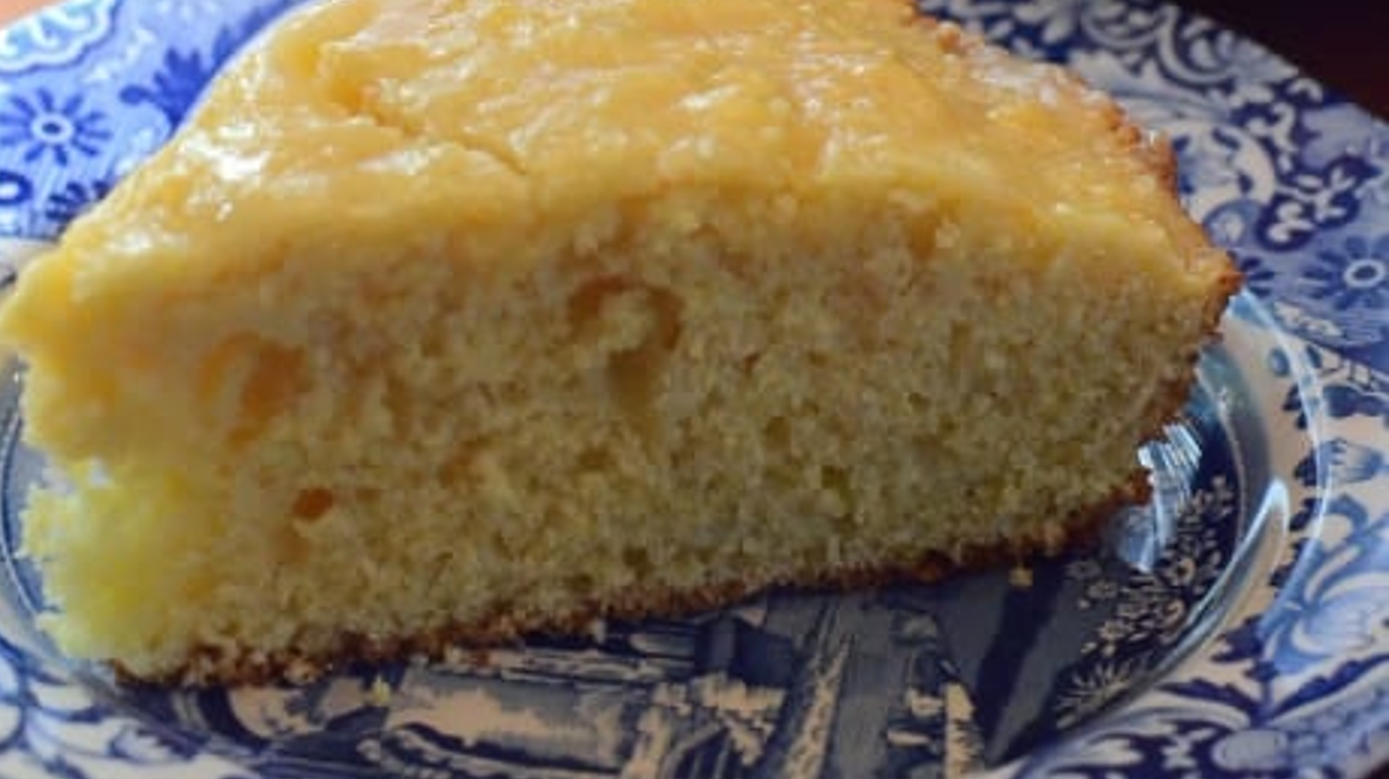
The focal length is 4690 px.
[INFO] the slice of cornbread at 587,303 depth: 46.6 centimetres.
